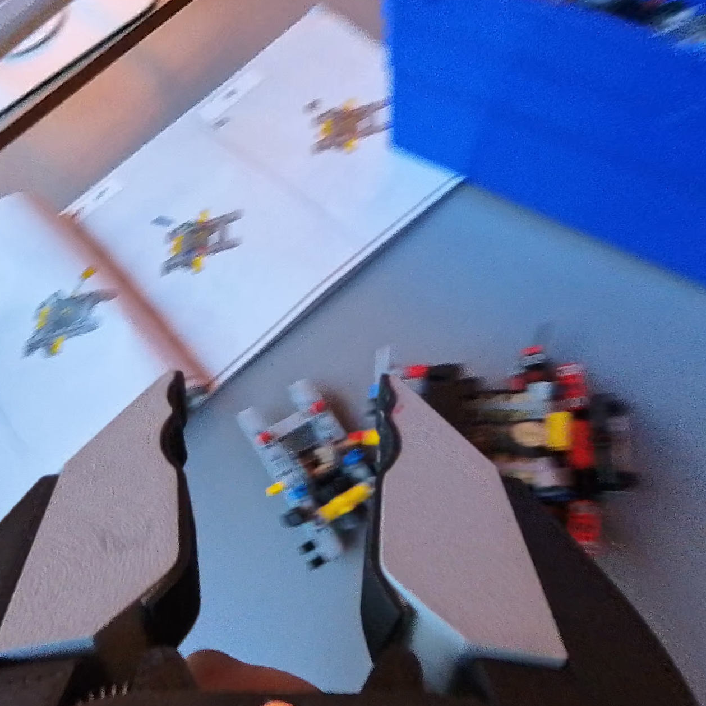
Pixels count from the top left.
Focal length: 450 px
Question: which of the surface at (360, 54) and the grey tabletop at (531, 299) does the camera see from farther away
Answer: The surface at (360, 54)

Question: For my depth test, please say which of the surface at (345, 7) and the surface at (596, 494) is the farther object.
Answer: The surface at (345, 7)

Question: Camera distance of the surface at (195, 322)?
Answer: 27.3 cm

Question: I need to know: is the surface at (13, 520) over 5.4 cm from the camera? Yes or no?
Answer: Yes

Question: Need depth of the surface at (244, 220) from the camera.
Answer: 30.5 cm

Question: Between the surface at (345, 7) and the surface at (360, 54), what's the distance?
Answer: 6.3 cm

